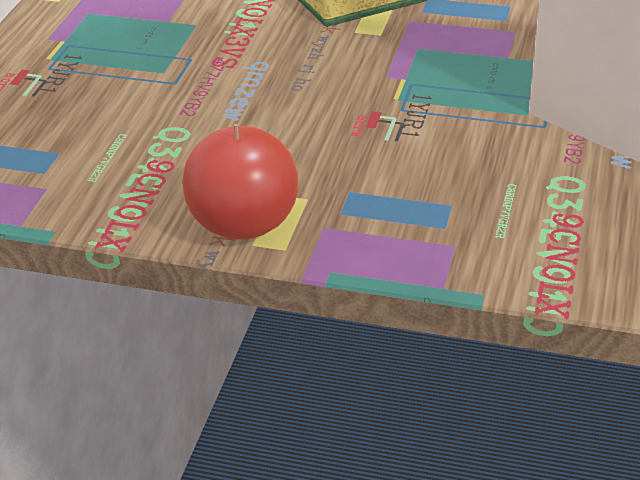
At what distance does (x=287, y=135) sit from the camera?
36.69 inches

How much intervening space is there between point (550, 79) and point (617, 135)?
65mm

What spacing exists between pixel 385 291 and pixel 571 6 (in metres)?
0.250

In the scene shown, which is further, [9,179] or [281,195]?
[9,179]

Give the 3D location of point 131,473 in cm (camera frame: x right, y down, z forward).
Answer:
(-23.8, 29.5, 157.3)

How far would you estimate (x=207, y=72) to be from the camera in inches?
39.62

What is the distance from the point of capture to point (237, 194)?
78.9cm

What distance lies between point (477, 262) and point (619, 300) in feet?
0.307

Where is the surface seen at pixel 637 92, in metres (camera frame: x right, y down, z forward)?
(0.221, -0.102, 0.865)

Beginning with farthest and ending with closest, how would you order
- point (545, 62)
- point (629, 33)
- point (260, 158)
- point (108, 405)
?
1. point (108, 405)
2. point (545, 62)
3. point (629, 33)
4. point (260, 158)

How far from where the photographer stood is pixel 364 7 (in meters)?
1.064

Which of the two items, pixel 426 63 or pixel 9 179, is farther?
pixel 426 63

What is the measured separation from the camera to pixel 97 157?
0.916 meters

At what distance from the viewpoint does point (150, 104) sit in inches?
38.22

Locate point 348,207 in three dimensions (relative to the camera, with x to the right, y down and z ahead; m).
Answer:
(0.020, -0.022, 0.860)

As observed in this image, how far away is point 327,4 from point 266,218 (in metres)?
0.308

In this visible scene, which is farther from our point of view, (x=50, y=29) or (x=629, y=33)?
(x=50, y=29)

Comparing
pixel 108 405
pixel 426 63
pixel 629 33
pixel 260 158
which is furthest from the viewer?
pixel 108 405

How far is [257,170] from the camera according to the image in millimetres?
791

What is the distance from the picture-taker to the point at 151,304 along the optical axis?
1.558 m

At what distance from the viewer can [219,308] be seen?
185.0cm

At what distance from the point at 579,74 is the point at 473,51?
0.478ft

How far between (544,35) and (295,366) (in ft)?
3.692
